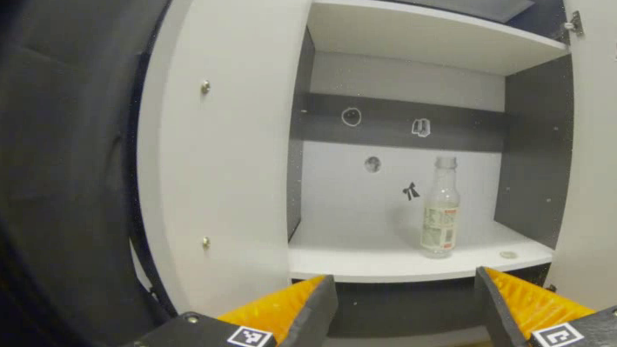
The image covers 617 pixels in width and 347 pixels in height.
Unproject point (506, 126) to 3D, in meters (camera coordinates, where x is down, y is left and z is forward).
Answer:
(-0.125, -0.488, 0.556)

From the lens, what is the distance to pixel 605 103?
228 mm

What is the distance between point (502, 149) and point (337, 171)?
0.424 meters

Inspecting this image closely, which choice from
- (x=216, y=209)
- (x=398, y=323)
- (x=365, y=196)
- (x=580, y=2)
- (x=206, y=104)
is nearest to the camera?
(x=206, y=104)

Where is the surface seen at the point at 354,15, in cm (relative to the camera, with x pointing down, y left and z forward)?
(-29.6, -5.9, 38.9)

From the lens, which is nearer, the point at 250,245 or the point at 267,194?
the point at 250,245

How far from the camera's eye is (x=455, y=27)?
0.355 m

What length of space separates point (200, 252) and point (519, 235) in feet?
2.051

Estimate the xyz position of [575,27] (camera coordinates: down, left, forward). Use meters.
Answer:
(-0.299, -0.464, 0.255)

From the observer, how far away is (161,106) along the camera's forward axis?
108mm

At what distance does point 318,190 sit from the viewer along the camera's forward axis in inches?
26.23

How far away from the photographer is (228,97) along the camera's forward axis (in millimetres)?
175

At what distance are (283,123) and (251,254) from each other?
0.176m

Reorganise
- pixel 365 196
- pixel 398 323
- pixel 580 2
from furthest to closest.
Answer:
pixel 365 196, pixel 398 323, pixel 580 2

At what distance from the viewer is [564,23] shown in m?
0.280

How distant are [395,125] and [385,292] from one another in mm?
468

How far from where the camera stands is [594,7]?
19.0 cm

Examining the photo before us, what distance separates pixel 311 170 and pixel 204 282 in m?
0.523

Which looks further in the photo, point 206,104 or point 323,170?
point 323,170

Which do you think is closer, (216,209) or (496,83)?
(216,209)

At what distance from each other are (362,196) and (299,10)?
0.480 m

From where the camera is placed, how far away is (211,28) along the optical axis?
0.420 ft

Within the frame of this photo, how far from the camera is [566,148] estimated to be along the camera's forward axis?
0.338 metres
